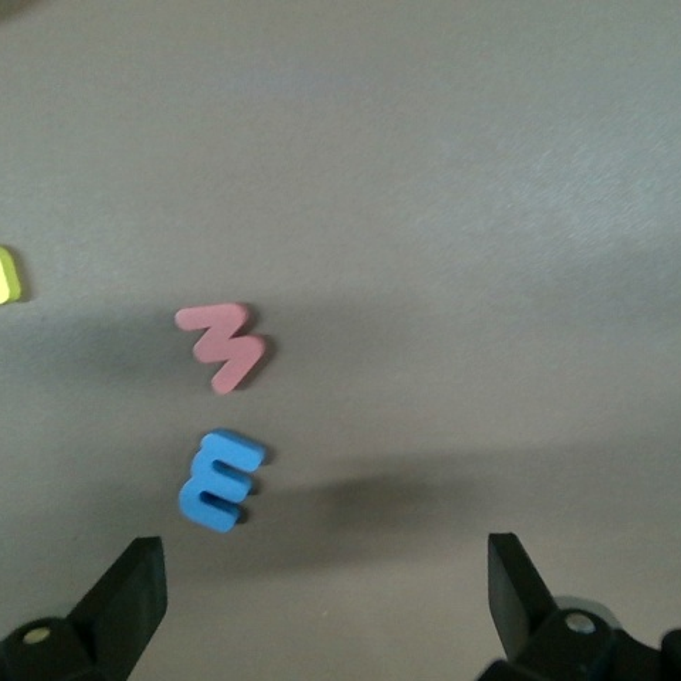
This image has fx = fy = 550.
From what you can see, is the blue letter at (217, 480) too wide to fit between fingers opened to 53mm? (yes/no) no
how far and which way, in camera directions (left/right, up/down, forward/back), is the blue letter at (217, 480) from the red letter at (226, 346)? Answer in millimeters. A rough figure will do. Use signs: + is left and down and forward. (5, 52, 6)
